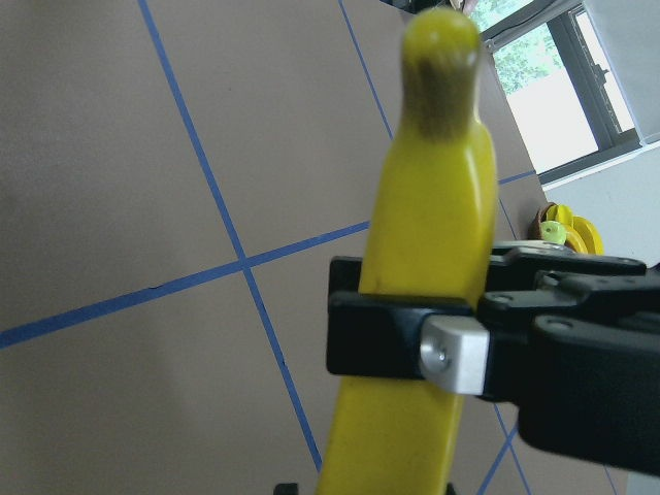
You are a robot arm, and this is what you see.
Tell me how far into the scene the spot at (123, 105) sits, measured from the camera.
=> The spot at (123, 105) sits about 41.1 centimetres away.
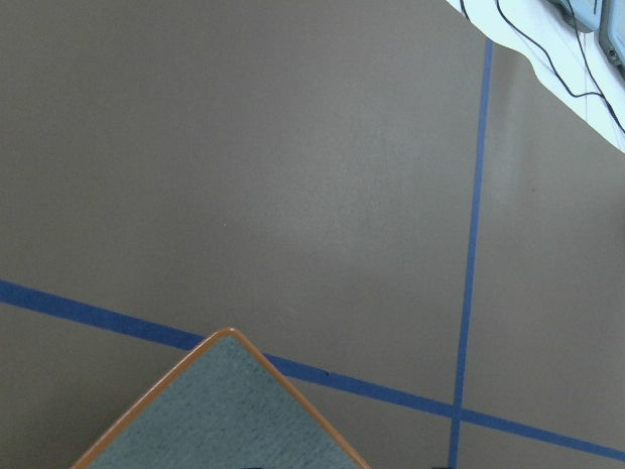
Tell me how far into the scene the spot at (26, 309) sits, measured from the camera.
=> The spot at (26, 309) sits about 23.5 centimetres away.
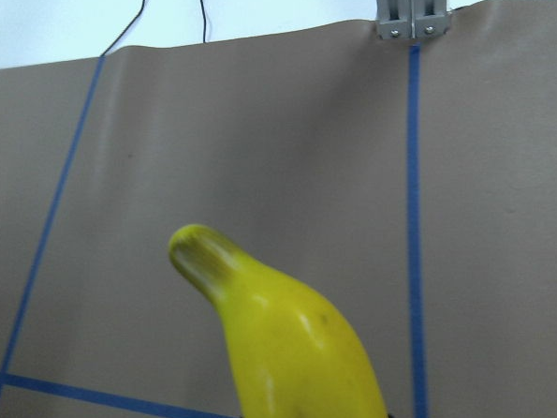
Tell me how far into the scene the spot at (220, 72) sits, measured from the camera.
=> The spot at (220, 72) sits about 49.4 centimetres away.
